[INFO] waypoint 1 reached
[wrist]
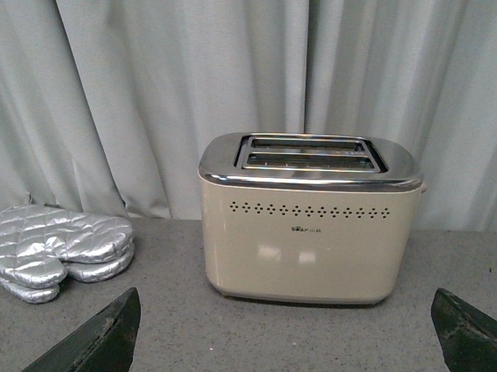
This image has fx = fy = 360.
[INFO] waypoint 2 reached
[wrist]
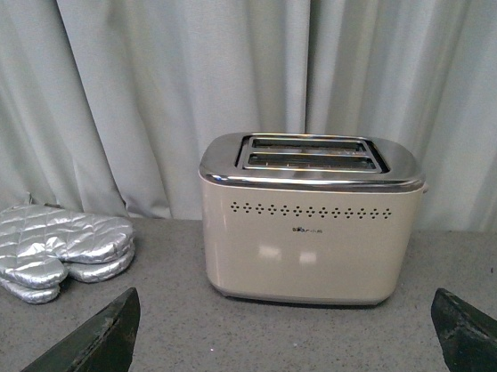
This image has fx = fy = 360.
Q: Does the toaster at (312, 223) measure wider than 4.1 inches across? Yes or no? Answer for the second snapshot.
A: Yes
